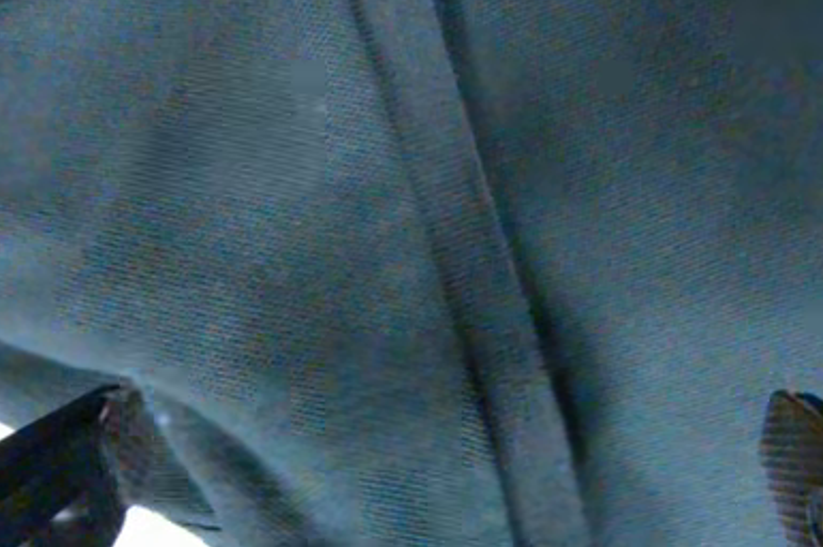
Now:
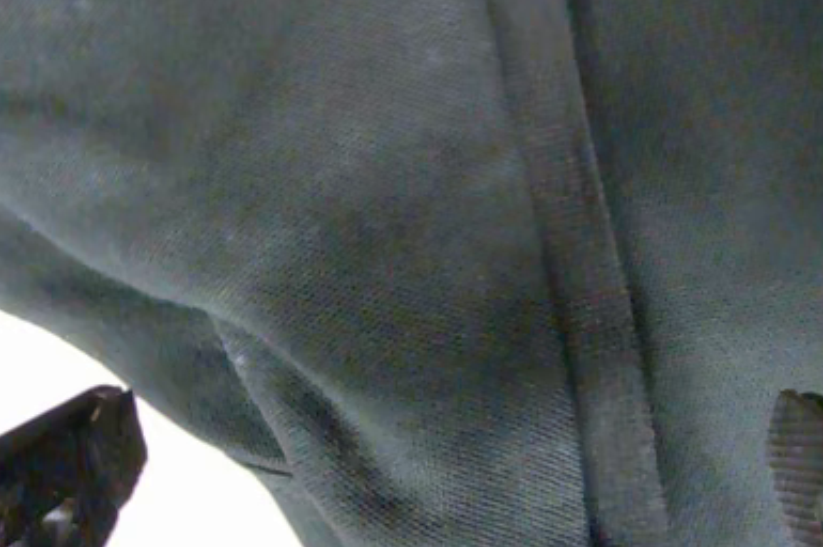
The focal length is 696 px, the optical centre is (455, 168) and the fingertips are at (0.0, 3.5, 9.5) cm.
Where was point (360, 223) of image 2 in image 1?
[262, 275]
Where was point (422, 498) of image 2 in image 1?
[347, 540]
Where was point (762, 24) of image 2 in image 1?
[631, 49]
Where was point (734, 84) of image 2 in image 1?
[612, 107]
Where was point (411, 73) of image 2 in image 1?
[301, 125]
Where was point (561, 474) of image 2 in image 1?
[482, 500]
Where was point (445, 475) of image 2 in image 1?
[367, 514]
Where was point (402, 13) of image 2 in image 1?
[287, 69]
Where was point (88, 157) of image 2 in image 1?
out of view
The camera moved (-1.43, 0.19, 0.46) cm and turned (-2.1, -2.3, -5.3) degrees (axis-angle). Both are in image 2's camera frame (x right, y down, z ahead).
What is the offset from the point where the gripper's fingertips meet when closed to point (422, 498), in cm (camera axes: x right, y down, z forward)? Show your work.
Same point in image 1: (347, 540)
Lens distortion: small
Corrected for the turn = (347, 540) rotated by (2.1, 2.3, 5.3) degrees = (345, 496)
Parallax in x = 345 − 422 = -77 px
Pixels from centre = 345 − 455 = -110 px
Depth = (focal length × move right − pixels from centre × move ahead) ÷ parallax = (696 × (-1.43) − (-110) × 0.46) ÷ (-77) = (-995.28 − (-50.6)) ÷ (-77) = -944.68 ÷ (-77) = 12.3 cm
Right of the camera = (x − centre x) × depth ÷ focal length = (422 − 455) × 12.3 ÷ 696 = -0.6 cm
Down from the camera = (y − centre y) × depth ÷ focal length = (498 − 168) × 12.3 ÷ 696 = 5.8 cm
Offset = (right, down, depth) − fingertips = (-0.6, 5.8, 12.3) − (0.0, 3.5, 9.5) = (-0.6, 2.3, 2.8) cm
Would the fingertips close on that exact spot? no
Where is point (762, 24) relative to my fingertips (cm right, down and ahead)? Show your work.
Same point in image 1: (631, 49)
Lens distortion: small
Corrected for the turn = (631, 49) rotated by (2.1, 2.3, 5.3) degrees = (674, 40)
Parallax in x = 674 − 762 = -88 px
Pixels from centre = 674 − 455 = 219 px
Depth = (focal length × move right − pixels from centre × move ahead) ÷ parallax = (696 × (-1.43) − 219 × 0.46) ÷ (-88) = (-995.28 − 100.74) ÷ (-88) = -1096.02 ÷ (-88) = 12.5 cm
Right of the camera = (x − centre x) × depth ÷ focal length = (762 − 455) × 12.5 ÷ 696 = 5.5 cm
Down from the camera = (y − centre y) × depth ÷ focal length = (24 − 168) × 12.5 ÷ 696 = -2.6 cm
Offset = (right, down, depth) − fingertips = (5.5, -2.6, 12.5) − (0.0, 3.5, 9.5) = (5.5, -6.1, 3.0) cm
Would the fingertips close on that exact spot? no
